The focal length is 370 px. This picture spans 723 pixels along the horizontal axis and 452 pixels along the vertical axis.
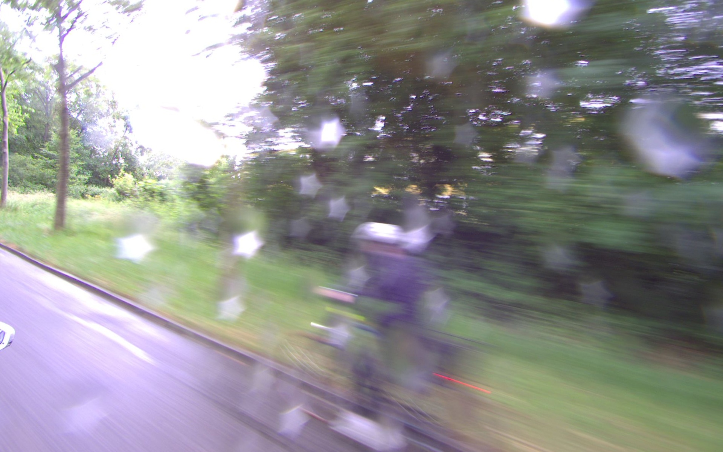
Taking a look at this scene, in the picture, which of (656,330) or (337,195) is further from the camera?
(337,195)

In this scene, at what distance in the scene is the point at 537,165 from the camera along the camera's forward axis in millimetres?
8069

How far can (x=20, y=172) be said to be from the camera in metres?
30.4

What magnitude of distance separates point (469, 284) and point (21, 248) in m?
11.4

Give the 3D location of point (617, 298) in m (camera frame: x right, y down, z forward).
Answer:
(5.30, 1.24, 7.74)

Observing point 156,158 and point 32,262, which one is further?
point 156,158

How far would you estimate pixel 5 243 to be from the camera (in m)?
10.4

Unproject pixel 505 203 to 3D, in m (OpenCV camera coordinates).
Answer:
(2.98, -0.65, 7.76)

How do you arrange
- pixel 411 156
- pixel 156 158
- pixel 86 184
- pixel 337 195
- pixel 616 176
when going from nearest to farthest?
1. pixel 616 176
2. pixel 337 195
3. pixel 411 156
4. pixel 86 184
5. pixel 156 158

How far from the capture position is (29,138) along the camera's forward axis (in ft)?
125

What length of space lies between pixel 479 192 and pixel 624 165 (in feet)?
8.69

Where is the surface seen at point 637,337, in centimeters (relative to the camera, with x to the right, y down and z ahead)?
(472, 168, 639)

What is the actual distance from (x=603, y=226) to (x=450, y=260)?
420cm

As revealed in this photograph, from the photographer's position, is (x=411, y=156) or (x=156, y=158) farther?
(x=156, y=158)

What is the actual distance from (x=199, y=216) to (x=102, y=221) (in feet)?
11.0

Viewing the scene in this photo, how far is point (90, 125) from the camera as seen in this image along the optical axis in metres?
39.9

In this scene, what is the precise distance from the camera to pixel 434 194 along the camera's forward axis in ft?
40.1

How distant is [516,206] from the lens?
782 cm

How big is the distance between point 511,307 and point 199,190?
37.5 ft

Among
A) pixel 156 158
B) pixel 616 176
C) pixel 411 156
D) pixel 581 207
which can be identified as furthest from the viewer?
pixel 156 158

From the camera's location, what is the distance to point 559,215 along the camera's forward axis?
689 cm

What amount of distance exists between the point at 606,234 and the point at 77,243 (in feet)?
41.2

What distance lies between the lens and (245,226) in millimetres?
12765
